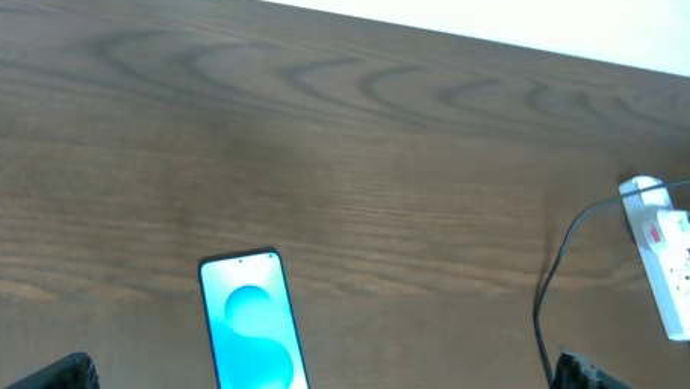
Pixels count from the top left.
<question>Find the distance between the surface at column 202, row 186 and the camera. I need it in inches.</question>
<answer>18.6 in</answer>
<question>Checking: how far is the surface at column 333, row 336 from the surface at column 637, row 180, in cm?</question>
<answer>45.6 cm</answer>
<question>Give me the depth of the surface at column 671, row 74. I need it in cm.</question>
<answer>81.2 cm</answer>
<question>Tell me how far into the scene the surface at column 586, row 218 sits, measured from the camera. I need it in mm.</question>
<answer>620 mm</answer>
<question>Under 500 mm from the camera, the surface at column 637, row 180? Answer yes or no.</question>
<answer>no</answer>
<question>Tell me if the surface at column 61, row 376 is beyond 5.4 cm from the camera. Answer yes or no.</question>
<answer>yes</answer>
